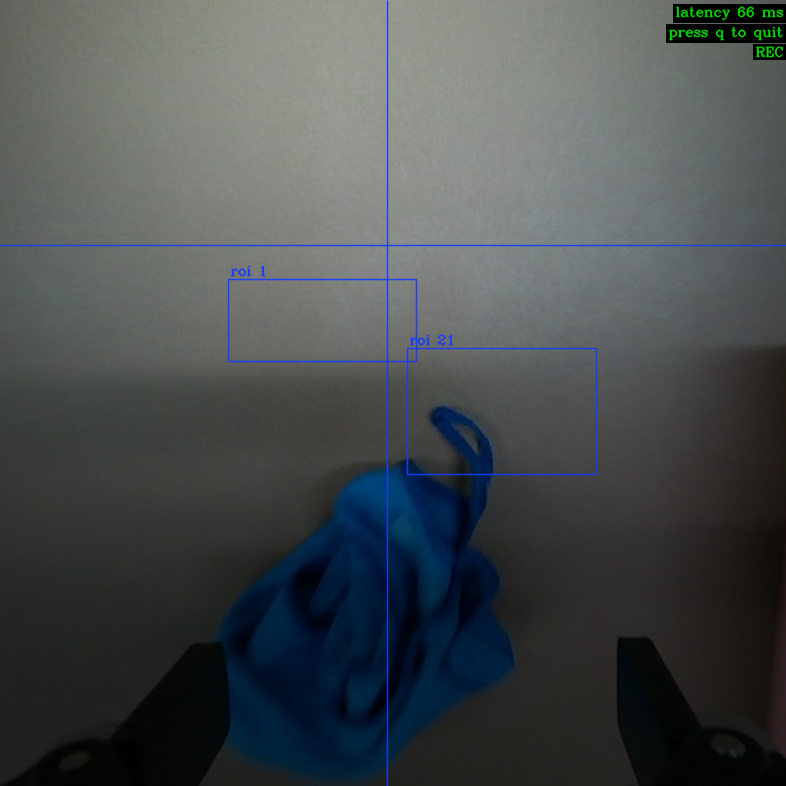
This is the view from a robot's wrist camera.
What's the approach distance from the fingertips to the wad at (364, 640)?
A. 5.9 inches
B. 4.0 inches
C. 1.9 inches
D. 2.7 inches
D. 2.7 inches
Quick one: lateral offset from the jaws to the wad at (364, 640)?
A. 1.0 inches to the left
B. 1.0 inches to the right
A. 1.0 inches to the left
